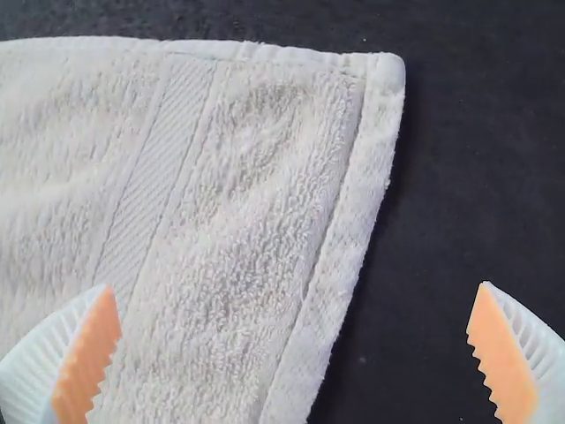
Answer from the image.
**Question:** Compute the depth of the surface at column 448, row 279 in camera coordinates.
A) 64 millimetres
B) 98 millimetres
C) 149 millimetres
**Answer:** C) 149 millimetres

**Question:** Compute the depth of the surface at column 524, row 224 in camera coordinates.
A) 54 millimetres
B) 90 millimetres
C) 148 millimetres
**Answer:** C) 148 millimetres

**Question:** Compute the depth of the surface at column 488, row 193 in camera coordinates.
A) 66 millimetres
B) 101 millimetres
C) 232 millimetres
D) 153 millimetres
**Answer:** D) 153 millimetres

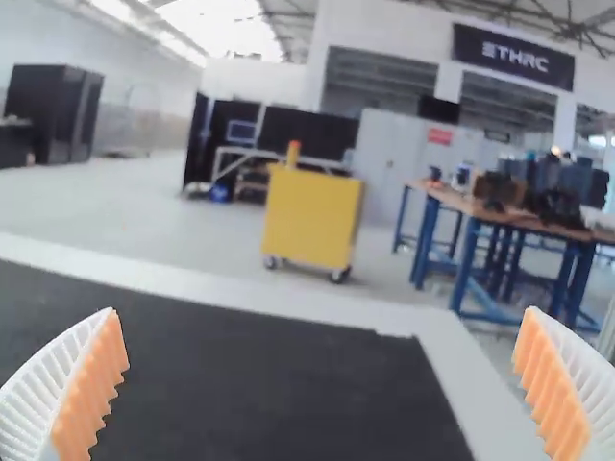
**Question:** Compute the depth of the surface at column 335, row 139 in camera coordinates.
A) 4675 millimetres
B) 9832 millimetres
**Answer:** A) 4675 millimetres

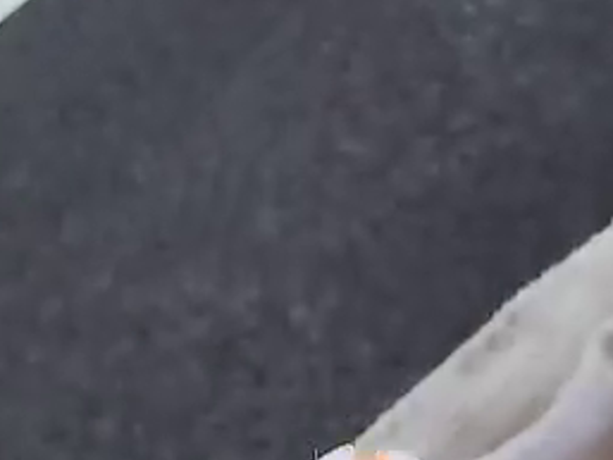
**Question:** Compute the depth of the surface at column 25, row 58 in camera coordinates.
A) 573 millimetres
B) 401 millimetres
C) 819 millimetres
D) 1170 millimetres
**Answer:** B) 401 millimetres

